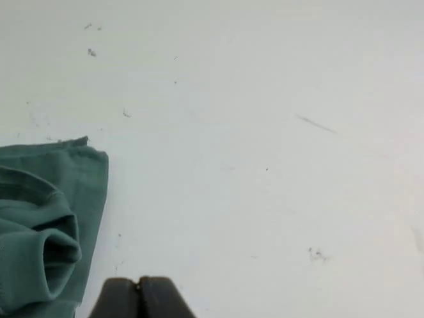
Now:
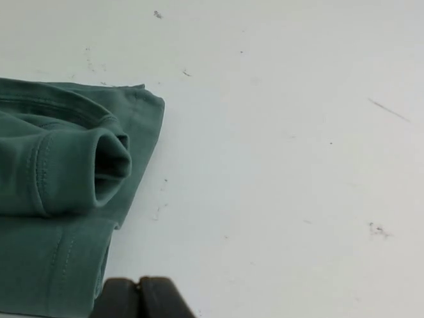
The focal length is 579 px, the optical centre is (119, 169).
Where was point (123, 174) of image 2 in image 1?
[73, 259]
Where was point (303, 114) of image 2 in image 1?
[239, 141]
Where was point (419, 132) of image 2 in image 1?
[345, 142]
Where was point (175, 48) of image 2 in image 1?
[112, 88]
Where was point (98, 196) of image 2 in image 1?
[53, 288]
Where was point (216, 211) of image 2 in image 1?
[169, 261]
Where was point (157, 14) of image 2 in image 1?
[91, 52]
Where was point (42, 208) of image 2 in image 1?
[3, 312]
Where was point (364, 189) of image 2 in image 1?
[301, 213]
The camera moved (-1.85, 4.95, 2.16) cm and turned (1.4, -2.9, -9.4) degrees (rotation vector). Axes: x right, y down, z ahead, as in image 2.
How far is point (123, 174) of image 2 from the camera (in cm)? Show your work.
In image 1: (73, 259)
Lens distortion: small
Corrected for the turn = (73, 259) rotated by (-1.4, 2.9, 9.4) degrees = (87, 267)
Parallax in y = 267 - 174 = 93 px
Pixels from centre = 267 - 169 = 98 px
Depth = (focal length × move down - pixels from centre × move ahead) / parallax = (579 × 4.95 - 98 × 2.16) / 93 = (2866.05 - 211.68) / 93 = 2654.37 / 93 = 28.5 cm
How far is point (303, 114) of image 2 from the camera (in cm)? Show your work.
In image 1: (239, 141)
Lens distortion: small
Corrected for the turn = (239, 141) rotated by (-1.4, 2.9, 9.4) degrees = (272, 177)
Parallax in y = 177 - 114 = 63 px
Pixels from centre = 177 - 169 = 8 px
Depth = (focal length × move down - pixels from centre × move ahead) / parallax = (579 × 4.95 - 8 × 2.16) / 63 = (2866.05 - 17.28) / 63 = 2848.77 / 63 = 45.2 cm
